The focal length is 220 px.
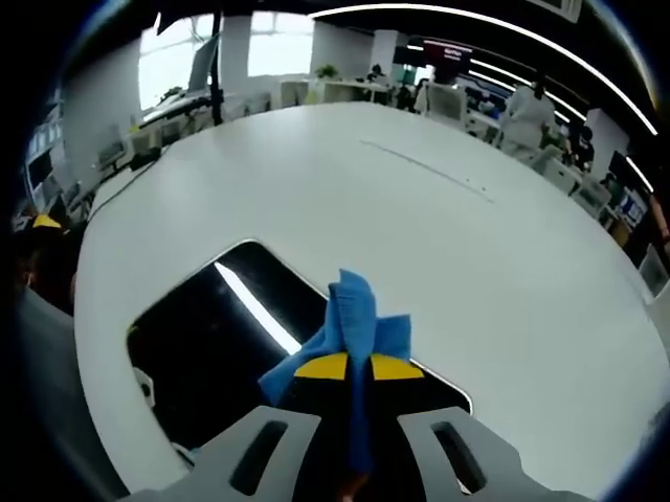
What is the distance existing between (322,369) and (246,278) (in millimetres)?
106

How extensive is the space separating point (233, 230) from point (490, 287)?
26.4 centimetres

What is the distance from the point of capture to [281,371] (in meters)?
0.115

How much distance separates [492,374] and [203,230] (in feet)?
0.982

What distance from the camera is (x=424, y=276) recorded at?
0.187 metres

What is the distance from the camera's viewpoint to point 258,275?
16.4cm

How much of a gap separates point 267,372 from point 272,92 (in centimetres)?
559.3

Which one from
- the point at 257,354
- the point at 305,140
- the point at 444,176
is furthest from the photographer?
the point at 305,140

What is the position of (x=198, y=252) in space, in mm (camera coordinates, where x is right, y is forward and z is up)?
(-142, 179, 4)

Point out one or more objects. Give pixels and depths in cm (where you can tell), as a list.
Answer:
- cloth (351, 314): 12.3 cm
- mirror (209, 335)

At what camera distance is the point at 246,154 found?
34.3cm

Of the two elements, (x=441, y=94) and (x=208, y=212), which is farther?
(x=441, y=94)

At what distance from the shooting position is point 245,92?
346.4cm

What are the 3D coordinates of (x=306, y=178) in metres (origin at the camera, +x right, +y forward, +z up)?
(-0.055, 0.286, 0.107)

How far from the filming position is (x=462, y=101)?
130.2 cm

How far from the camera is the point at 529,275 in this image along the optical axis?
7.97 inches

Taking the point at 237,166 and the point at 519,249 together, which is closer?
the point at 519,249

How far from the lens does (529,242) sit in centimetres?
25.2
